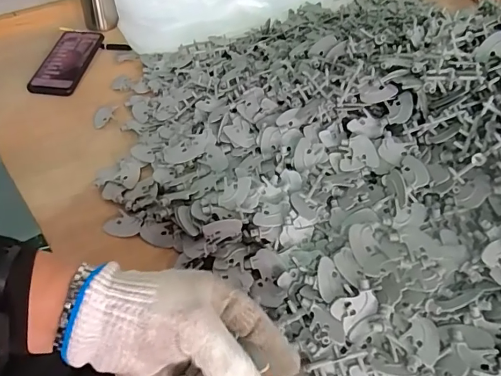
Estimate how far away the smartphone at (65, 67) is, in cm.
73.0
